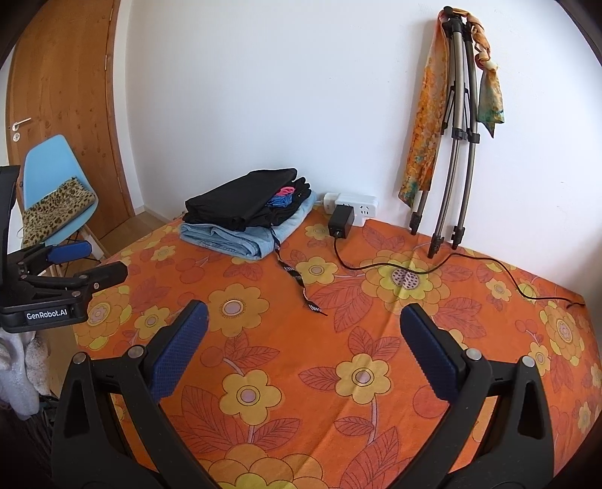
Point (120, 292) — depth?
A: 367 millimetres B: 170 millimetres
A

What's the camera's distance to point (329, 44)?
A: 199 millimetres B: 103 millimetres C: 53 millimetres D: 388 millimetres
D

Give the depth of point (459, 302) relative to the camera.
A: 336 millimetres B: 1285 millimetres C: 657 millimetres D: 2515 millimetres
A

Which of point (215, 242) and point (175, 133) is at the greater distance from the camera?
A: point (215, 242) B: point (175, 133)
B

